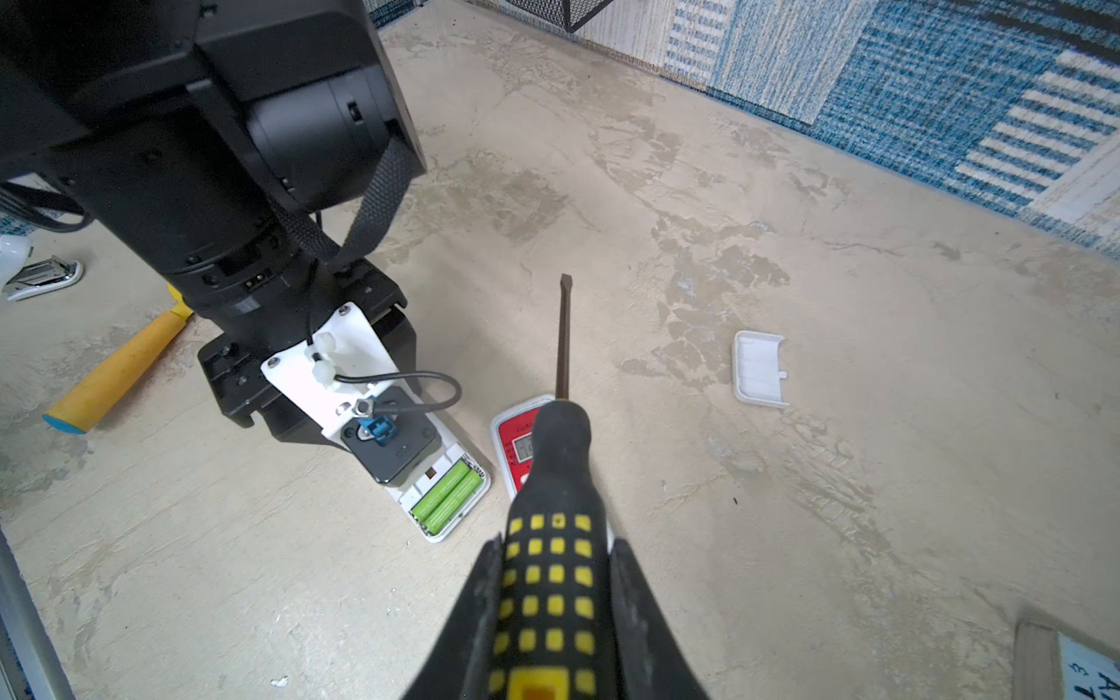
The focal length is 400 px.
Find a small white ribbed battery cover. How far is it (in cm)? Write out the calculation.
Location: (757, 370)
Edges: (758, 332), (760, 405)
Span in pixels = sqrt((760 - 758)**2 + (405 - 332)**2) = 73 px
Physical span ~ 5.6 cm
Distance from the camera = focal length * physical span / span in pixels = 400 * 5.6 / 73 = 30.7 cm
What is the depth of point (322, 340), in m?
0.200
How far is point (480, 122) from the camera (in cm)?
46.3
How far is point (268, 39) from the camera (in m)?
0.129
